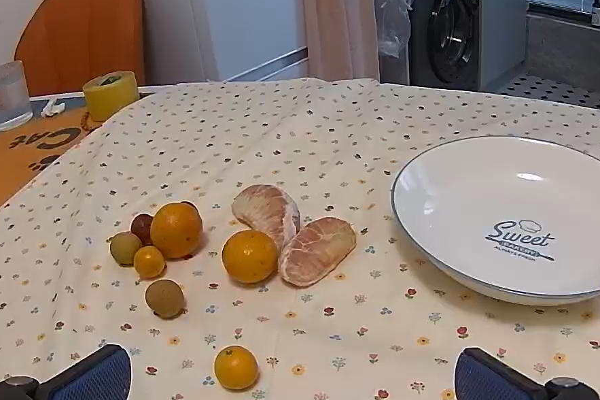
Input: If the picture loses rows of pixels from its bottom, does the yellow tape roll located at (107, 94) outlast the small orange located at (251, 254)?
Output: Yes.
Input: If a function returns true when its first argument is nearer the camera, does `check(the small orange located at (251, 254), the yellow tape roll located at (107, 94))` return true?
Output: Yes.
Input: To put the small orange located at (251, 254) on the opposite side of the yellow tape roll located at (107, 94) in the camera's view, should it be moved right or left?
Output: Left.
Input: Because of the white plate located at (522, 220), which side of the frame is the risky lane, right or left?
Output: Right.
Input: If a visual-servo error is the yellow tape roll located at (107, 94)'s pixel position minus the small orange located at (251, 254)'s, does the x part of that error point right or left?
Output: Left.
